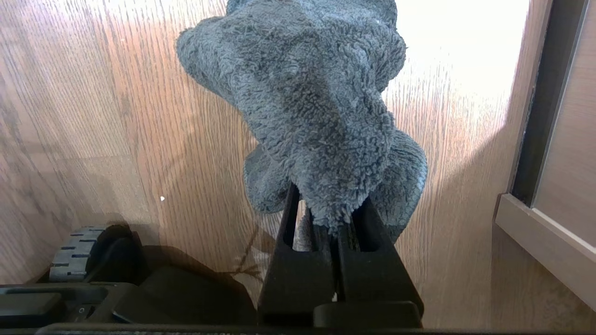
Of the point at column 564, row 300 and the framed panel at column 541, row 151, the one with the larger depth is the point at column 564, row 300.
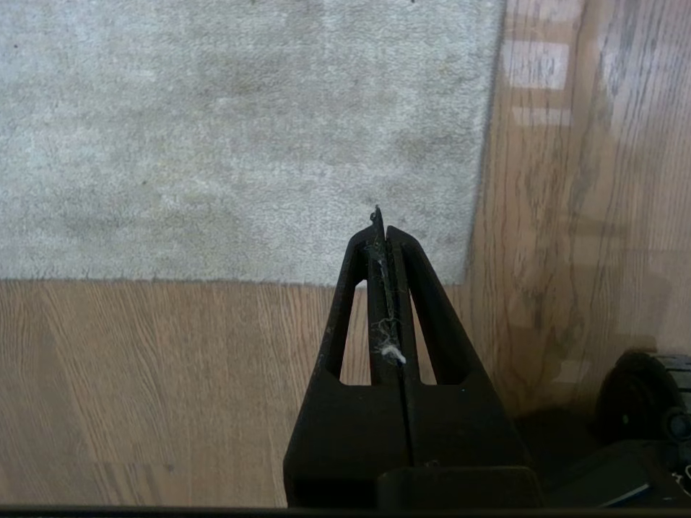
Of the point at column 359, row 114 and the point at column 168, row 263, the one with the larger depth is the point at column 168, row 263.
